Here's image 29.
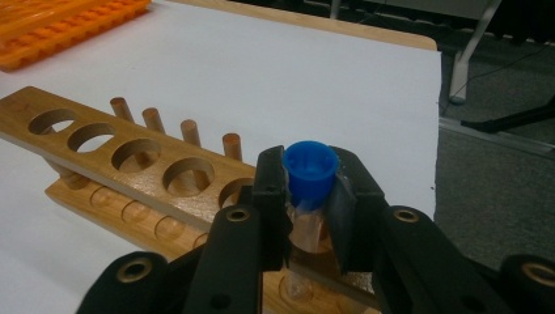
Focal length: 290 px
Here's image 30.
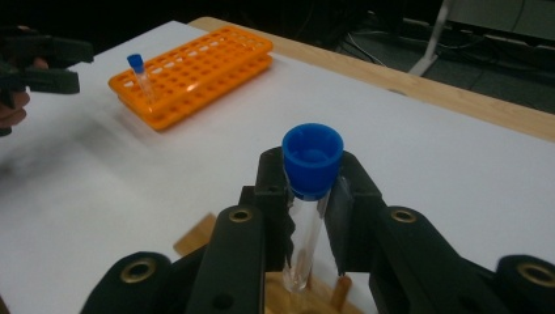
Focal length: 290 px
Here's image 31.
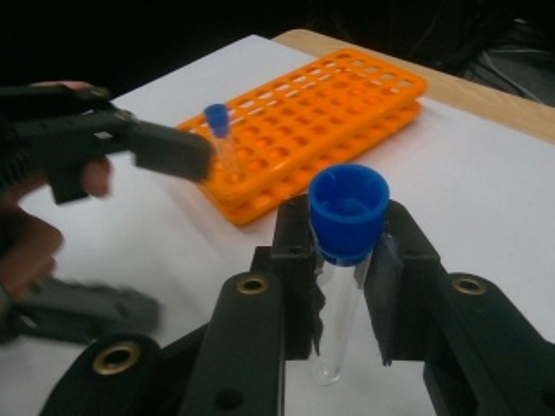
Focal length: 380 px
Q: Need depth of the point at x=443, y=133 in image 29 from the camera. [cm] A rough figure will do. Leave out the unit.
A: 119
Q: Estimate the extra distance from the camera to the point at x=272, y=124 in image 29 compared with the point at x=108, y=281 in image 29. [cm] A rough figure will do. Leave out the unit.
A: 23
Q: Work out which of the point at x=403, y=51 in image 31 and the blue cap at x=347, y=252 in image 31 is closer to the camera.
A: blue cap at x=347, y=252 in image 31
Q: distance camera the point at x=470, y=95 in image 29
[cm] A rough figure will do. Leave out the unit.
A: 138
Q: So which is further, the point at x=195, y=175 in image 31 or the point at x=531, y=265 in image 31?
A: point at x=531, y=265 in image 31
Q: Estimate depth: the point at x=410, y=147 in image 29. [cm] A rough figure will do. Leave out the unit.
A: 26
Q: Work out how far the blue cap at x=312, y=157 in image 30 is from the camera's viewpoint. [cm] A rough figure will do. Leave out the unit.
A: 9
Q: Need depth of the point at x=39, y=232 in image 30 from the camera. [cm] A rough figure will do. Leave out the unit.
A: 31
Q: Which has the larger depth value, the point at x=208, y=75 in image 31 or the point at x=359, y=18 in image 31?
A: point at x=359, y=18 in image 31
